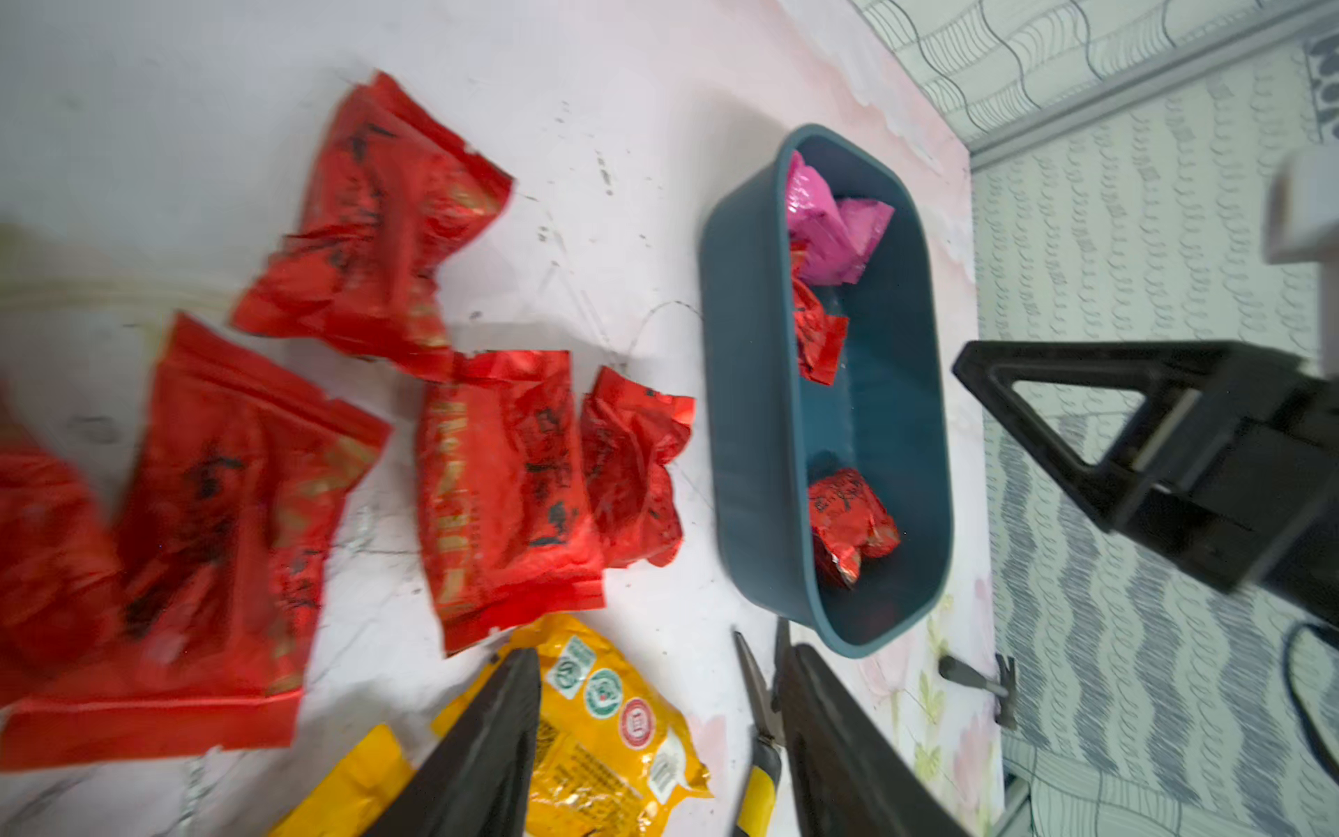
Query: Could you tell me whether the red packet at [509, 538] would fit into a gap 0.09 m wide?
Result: yes
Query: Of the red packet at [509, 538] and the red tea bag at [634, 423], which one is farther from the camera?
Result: the red tea bag
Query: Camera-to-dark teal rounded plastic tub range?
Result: 0.206 m
